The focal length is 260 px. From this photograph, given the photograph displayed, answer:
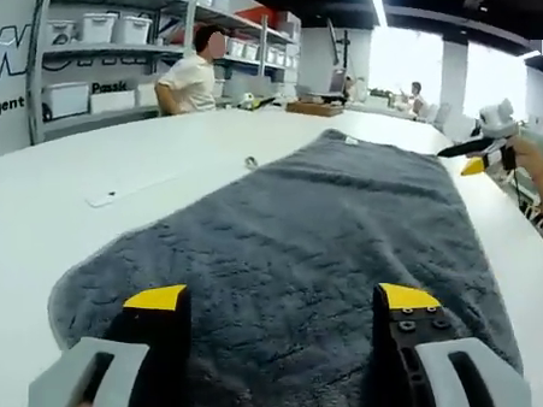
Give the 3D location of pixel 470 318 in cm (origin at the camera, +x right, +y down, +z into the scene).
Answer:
(13.8, 8.7, 12.6)

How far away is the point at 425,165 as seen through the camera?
0.482 metres

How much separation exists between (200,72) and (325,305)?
1.718 meters

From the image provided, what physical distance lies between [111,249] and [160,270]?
0.055m

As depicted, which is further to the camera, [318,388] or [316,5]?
[316,5]

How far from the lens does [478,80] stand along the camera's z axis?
3789 millimetres

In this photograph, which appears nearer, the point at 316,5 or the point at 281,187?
the point at 281,187

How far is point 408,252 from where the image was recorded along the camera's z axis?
20.6 cm

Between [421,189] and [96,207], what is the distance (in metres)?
0.446

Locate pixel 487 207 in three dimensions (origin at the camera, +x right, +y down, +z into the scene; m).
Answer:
(0.356, 0.019, 0.312)

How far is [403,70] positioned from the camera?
15.272 ft

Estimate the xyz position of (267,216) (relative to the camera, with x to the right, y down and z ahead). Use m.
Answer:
(-0.004, 0.013, 0.261)

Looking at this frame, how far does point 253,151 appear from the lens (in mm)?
523

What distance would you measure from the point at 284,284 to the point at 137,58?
119.87 inches

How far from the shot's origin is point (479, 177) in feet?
1.510

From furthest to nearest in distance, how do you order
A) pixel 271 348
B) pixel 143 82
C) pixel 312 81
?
pixel 312 81 → pixel 143 82 → pixel 271 348

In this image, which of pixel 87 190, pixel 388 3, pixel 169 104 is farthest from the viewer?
pixel 388 3

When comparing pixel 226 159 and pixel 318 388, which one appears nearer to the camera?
pixel 318 388

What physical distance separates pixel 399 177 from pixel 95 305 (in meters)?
0.431

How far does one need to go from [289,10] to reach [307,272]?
586.9cm

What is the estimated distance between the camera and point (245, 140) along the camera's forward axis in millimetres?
613

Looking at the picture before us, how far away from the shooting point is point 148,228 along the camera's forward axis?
0.223m

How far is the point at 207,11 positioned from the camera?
2255 mm
